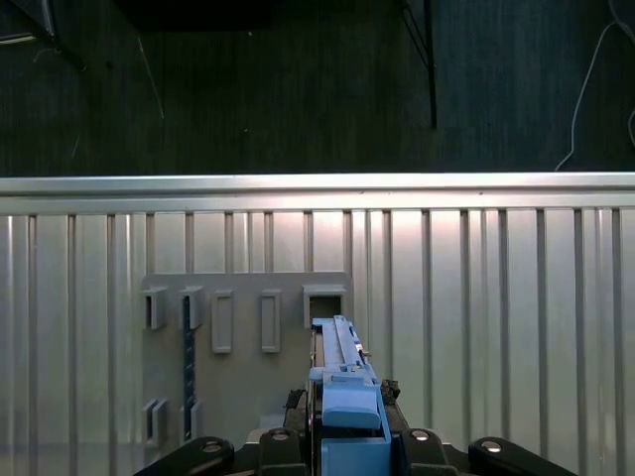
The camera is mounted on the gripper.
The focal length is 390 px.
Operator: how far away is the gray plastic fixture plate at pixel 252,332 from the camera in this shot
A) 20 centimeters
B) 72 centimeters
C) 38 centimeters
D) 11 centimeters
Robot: C
